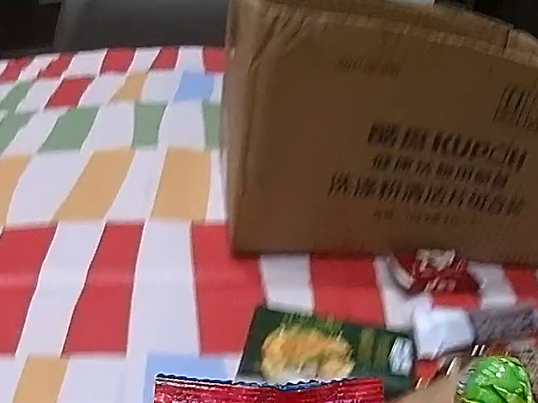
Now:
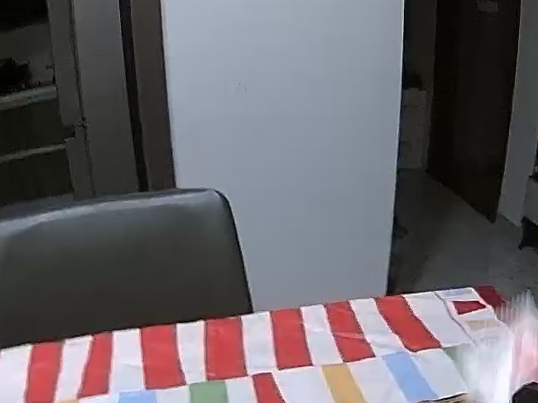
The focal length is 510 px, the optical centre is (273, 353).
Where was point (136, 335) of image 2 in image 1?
[198, 52]
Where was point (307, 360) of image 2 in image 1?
hidden
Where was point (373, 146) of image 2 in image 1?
hidden
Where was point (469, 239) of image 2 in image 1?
hidden
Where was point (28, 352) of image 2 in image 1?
[103, 54]
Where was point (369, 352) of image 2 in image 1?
hidden
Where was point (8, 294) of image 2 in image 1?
[86, 26]
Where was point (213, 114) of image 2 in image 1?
out of view
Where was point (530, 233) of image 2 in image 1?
out of view
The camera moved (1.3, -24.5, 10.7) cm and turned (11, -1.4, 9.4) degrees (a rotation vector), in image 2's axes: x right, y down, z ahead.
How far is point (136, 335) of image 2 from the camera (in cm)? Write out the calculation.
Match in image 1: (198, 52)
Lens distortion: too large to triangulate
Depth by eye ≈ 55.8 cm
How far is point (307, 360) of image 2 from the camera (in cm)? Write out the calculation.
Match in image 1: hidden, so can't triangulate
Depth by eye ≈ 52.0 cm
